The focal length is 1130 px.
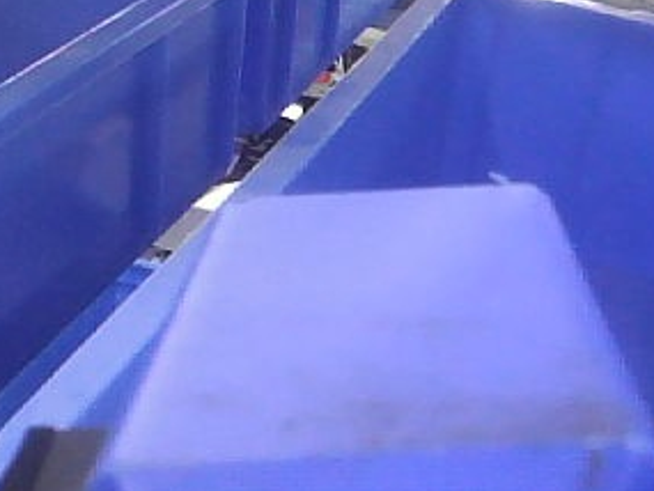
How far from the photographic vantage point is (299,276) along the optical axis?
103mm

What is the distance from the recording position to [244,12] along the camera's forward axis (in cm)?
68.9

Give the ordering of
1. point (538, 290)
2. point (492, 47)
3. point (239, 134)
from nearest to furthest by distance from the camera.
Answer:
1. point (538, 290)
2. point (492, 47)
3. point (239, 134)

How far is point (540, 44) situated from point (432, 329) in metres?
0.60

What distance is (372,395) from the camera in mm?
84

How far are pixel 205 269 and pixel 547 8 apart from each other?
59.1cm

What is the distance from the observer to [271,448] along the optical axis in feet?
0.26

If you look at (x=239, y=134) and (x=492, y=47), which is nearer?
(x=492, y=47)

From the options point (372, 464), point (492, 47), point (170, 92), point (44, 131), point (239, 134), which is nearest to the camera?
point (372, 464)

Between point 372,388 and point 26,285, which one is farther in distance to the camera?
point 26,285

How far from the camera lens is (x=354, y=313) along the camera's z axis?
9.6 cm

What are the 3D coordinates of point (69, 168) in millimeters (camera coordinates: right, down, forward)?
(-122, -37, 549)

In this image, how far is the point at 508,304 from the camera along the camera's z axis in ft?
0.31

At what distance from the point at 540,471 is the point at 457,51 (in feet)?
2.05

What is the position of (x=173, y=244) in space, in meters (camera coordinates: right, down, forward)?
(-0.090, -0.001, 0.677)

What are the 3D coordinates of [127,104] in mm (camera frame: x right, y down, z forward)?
(-101, -72, 579)

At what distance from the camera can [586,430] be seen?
7.8cm

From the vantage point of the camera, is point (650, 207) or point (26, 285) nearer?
point (26, 285)

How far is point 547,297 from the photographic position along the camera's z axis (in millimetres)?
96

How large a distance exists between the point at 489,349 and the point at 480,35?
0.61 meters

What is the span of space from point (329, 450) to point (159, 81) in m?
0.54

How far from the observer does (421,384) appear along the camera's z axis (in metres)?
0.09
